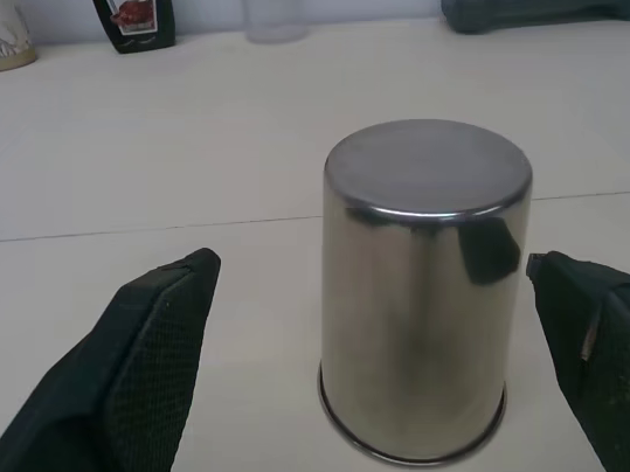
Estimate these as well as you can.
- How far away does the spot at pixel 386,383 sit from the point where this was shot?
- Roughly 13.0 cm.
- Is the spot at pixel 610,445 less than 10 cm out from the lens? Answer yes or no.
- Yes.
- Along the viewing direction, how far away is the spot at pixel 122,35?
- Roughly 51.6 cm.
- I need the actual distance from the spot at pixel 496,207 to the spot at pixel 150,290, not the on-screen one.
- Roughly 7.5 cm.
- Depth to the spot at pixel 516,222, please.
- Roughly 10.8 cm.
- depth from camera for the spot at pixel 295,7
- Roughly 51.2 cm.
